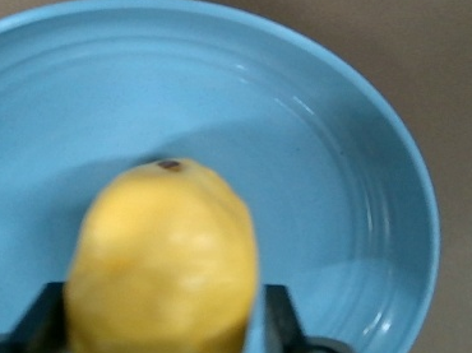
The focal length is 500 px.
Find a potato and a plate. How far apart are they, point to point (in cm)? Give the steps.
Potato: pixel (161, 293), depth ≈ 12.1 cm
Plate: pixel (327, 152), depth ≈ 16.6 cm
Offset across the image ≈ 6.1 cm
Depth offset = 16.6 - 12.1 = 4.5 cm
Total distance = sqrt(offset across the image^2 + depth offset^2) = sqrt(6.1^2 + 4.5^2) = 7.6 cm
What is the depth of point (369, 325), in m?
0.186
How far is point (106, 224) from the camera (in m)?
0.126
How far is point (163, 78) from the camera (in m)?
0.154
